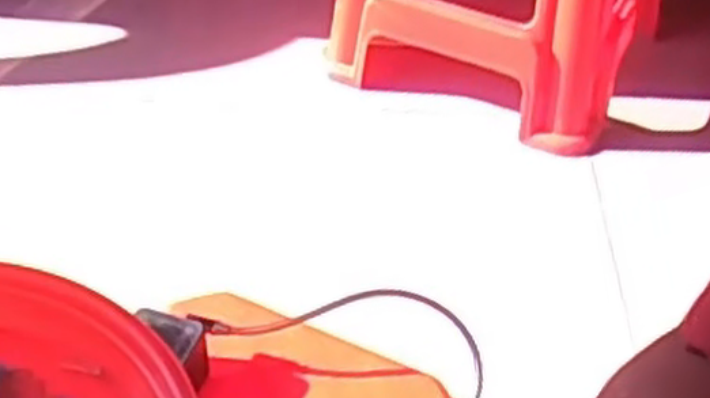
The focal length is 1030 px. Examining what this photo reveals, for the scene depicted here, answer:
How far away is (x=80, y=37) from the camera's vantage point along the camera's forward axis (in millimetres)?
1546

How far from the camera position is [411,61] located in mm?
1429

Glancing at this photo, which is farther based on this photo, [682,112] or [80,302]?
[682,112]

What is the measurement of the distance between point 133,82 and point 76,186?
22.1 centimetres

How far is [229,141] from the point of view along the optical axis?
1.573 metres

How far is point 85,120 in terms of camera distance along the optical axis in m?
1.502

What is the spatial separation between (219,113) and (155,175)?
5.97 inches

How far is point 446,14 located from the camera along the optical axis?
1306 millimetres

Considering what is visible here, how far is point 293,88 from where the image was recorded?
1513mm

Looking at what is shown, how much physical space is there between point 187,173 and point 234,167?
75mm

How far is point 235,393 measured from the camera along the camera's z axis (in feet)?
2.325

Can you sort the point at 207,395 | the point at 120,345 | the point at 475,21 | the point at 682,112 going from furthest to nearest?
the point at 682,112, the point at 475,21, the point at 207,395, the point at 120,345

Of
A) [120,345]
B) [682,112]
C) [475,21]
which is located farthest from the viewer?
[682,112]

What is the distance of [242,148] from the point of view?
5.181 ft

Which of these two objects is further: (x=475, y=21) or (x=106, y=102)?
(x=106, y=102)

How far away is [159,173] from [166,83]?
17.1 cm

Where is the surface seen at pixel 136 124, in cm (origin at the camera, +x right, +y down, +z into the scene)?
(-32.7, -11.2, 152.6)

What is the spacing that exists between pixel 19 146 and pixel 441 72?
0.635 m

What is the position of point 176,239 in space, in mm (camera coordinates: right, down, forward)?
(-286, 65, 1631)

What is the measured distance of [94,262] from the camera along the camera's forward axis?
1.651 meters

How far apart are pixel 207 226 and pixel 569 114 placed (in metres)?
0.598

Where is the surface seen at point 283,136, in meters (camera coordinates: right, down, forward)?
(-0.109, -0.095, 1.562)

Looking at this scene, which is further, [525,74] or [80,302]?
[525,74]
